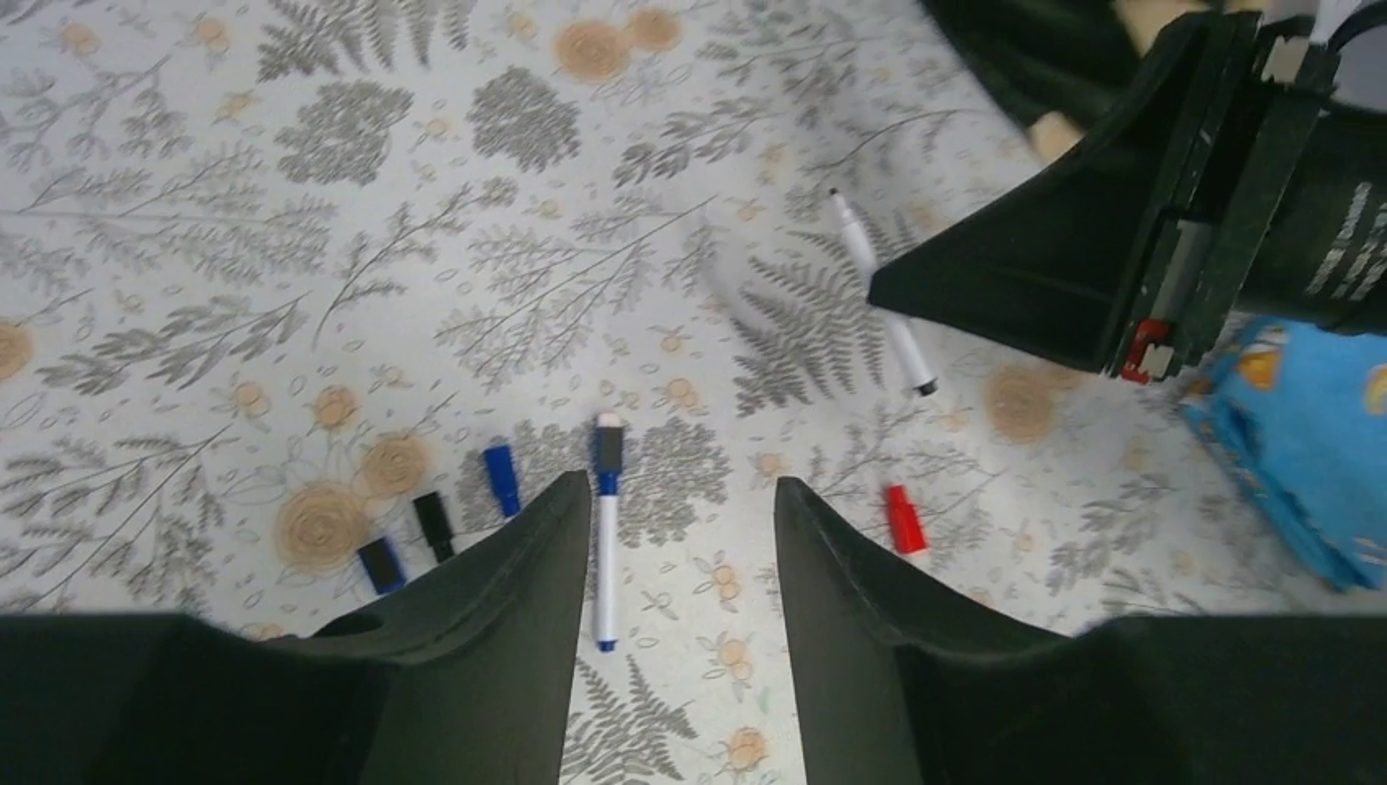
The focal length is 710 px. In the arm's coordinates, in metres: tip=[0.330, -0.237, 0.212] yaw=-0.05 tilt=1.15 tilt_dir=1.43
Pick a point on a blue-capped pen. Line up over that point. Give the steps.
Blue-capped pen: at (607, 540)
Where the gripper would land: (602, 547)
Gap right in the image ≈ 0.003 m
Gap up in the image ≈ 0.002 m
Image right, in the arm's axes = (cos(yaw), sin(yaw)) = (cos(-0.05), sin(-0.05)) = (0.999, -0.050)
Image up, in the arm's axes = (-sin(yaw), cos(yaw)) = (0.050, 0.999)
Move = gap right × image right + gap up × image up = 0.003 × (0.999, -0.050) + 0.002 × (0.050, 0.999) = (0.003, 0.002) m
Goal = tip + move = (0.330, -0.237) + (0.003, 0.002) = (0.333, -0.235) m
Length of the move = √(0.003² + 0.002²) = 0.004 m
Lined up before moving (within 0.02 m)? 0.004 < 0.02, so yes
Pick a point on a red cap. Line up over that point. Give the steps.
Red cap: at (902, 519)
Where the gripper would land: (602, 547)
Gap right in the image ≈ 0.151 m
Gap up in the image ≈ 0.016 m
Image right, in the arm's axes = (cos(yaw), sin(yaw)) = (cos(-0.05), sin(-0.05)) = (0.999, -0.050)
Image up, in the arm's axes = (-sin(yaw), cos(yaw)) = (0.050, 0.999)
Move = gap right × image right + gap up × image up = 0.151 × (0.999, -0.050) + 0.016 × (0.050, 0.999) = (0.152, 0.008) m
Goal = tip + move = (0.330, -0.237) + (0.152, 0.008) = (0.482, -0.229) m
Length of the move = √(0.152² + 0.008²) = 0.152 m
Lined up before moving (within 0.02 m)? 0.152 ≥ 0.02, so no
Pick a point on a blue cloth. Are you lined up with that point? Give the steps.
Blue cloth: at (1309, 426)
Where the gripper would land: (602, 547)
Gap right in the image ≈ 0.411 m
Gap up in the image ≈ 0.076 m
Image right, in the arm's axes = (cos(yaw), sin(yaw)) = (cos(-0.05), sin(-0.05)) = (0.999, -0.050)
Image up, in the arm's axes = (-sin(yaw), cos(yaw)) = (0.050, 0.999)
Move = gap right × image right + gap up × image up = 0.411 × (0.999, -0.050) + 0.076 × (0.050, 0.999) = (0.414, 0.055) m
Goal = tip + move = (0.330, -0.237) + (0.414, 0.055) = (0.744, -0.182) m
Length of the move = √(0.414² + 0.055²) = 0.418 m
Lined up (within 0.02 m)? 0.418 ≥ 0.02, so no
